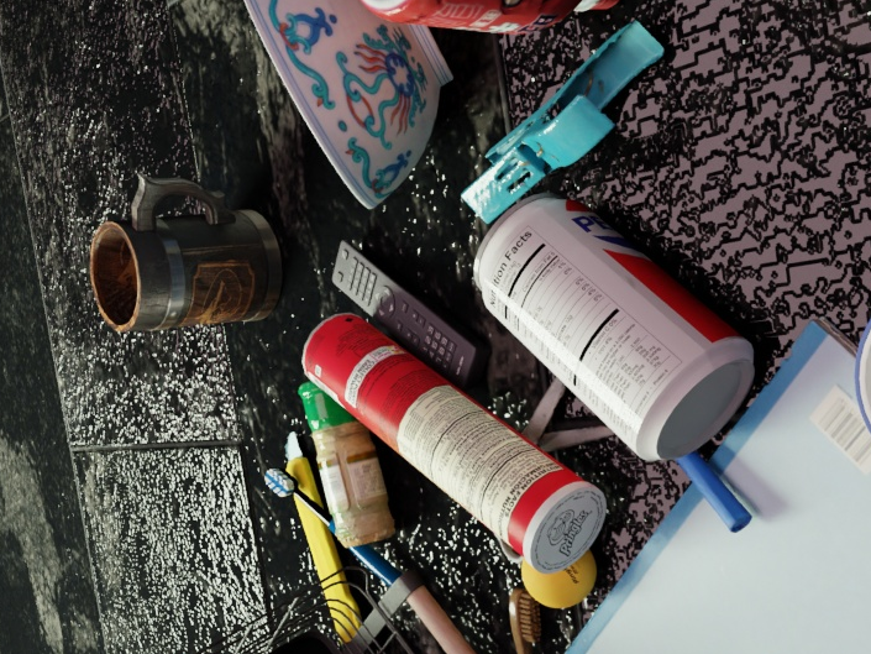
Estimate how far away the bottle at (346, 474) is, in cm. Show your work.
Edges: (309, 381), (351, 547)
Actual size across the line of sight ≈ 11.2 cm
Apparent size = sqrt((351 - 309)^2 + (547 - 381)^2) = 171 px
Focal length ≈ 1130 px
Depth = focal length * actual size / apparent size = 1130 * 11.2 / 171 = 74.0 cm
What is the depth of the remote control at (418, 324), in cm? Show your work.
Edges: (334, 261), (480, 377)
Actual size across the line of sight ≈ 11.3 cm
Apparent size = sqrt((480 - 334)^2 + (377 - 261)^2) = 186 px
Depth = focal length * actual size / apparent size = 1130 * 11.3 / 186 = 68.7 cm
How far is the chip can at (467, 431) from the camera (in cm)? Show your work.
Edges: (307, 340), (591, 546)
Actual size across the line of sight ≈ 19.7 cm
Apparent size = sqrt((591 - 307)^2 + (546 - 340)^2) = 351 px
Depth = focal length * actual size / apparent size = 1130 * 19.7 / 351 = 63.4 cm
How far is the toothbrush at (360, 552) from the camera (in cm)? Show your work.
Edges: (266, 471), (397, 578)
Actual size across the line of sight ≈ 11.5 cm
Apparent size = sqrt((397 - 266)^2 + (578 - 471)^2) = 169 px
Depth = focal length * actual size / apparent size = 1130 * 11.5 / 169 = 76.9 cm
